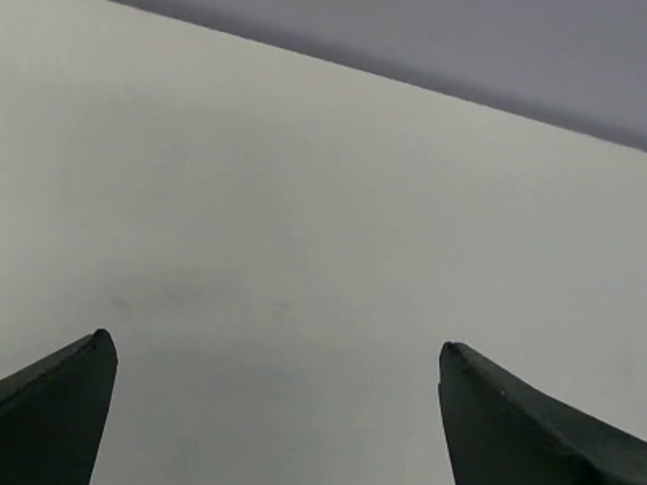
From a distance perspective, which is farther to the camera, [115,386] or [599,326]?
[599,326]

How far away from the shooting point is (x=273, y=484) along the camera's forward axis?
1.033 feet

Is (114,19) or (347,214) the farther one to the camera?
(347,214)

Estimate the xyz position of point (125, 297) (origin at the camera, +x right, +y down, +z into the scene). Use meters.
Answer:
(-0.094, 0.026, 0.291)

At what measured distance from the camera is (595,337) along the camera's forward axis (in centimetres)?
44.5

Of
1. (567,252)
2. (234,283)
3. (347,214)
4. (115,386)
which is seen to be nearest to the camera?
(115,386)

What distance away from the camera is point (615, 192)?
1.555 feet

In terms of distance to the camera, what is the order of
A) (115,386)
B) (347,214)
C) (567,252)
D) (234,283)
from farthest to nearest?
1. (567,252)
2. (347,214)
3. (234,283)
4. (115,386)

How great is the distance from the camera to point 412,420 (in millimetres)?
361

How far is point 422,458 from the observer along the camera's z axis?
1.184ft

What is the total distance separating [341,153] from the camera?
359mm

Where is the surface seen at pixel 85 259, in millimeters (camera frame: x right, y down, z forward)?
(-110, 8, 284)

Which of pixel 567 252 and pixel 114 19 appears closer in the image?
pixel 114 19

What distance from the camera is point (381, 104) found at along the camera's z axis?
14.83 inches

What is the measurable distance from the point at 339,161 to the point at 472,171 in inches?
3.88

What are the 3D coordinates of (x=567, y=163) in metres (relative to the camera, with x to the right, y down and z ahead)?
(0.173, -0.055, 0.452)

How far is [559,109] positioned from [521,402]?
14.92 inches

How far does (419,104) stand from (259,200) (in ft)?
0.415

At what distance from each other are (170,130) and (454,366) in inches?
8.67

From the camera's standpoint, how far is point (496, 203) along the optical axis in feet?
1.356

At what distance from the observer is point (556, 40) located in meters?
0.346

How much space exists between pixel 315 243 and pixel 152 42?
13.2 centimetres

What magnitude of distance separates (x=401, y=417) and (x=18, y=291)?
0.216m
